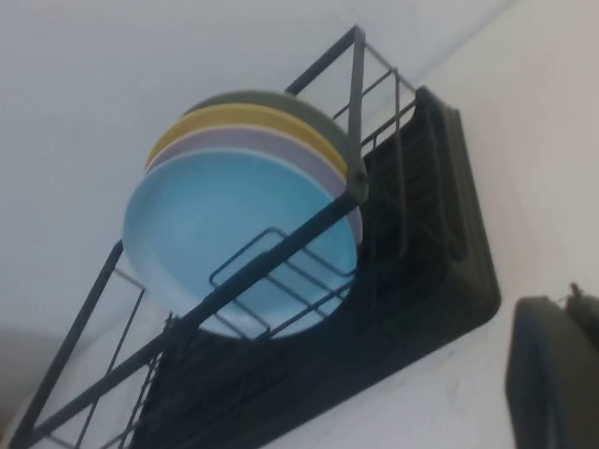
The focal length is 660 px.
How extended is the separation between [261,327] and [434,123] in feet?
0.744

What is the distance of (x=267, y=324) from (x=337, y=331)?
0.260 feet

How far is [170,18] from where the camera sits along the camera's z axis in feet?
2.367

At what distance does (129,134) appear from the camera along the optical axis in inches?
31.82

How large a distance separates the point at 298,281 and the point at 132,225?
14.3 cm

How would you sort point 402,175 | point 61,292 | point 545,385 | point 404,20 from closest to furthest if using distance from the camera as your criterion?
point 545,385, point 402,175, point 404,20, point 61,292

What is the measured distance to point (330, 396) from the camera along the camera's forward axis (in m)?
0.488

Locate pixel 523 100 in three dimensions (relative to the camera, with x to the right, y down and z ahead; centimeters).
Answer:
(18.7, -10.3, 55.8)

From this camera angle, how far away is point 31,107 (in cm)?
79.6

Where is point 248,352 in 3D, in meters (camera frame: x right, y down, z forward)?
(-0.043, 0.109, 0.569)

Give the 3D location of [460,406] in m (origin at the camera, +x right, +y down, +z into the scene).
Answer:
(0.094, 0.106, 0.392)

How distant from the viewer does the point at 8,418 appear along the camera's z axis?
1162 mm

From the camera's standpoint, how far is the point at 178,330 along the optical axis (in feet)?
1.611

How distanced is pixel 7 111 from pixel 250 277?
1.671 feet

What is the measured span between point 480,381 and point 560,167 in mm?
166

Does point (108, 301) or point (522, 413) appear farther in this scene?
point (108, 301)

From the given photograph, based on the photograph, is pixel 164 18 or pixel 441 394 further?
pixel 164 18

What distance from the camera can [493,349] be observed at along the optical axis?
40.0 centimetres

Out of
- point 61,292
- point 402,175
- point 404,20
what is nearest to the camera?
point 402,175

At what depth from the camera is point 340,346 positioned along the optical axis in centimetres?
46.9

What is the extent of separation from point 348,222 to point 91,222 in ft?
1.699

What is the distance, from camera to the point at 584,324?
0.101 m

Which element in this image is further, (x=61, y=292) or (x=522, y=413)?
(x=61, y=292)
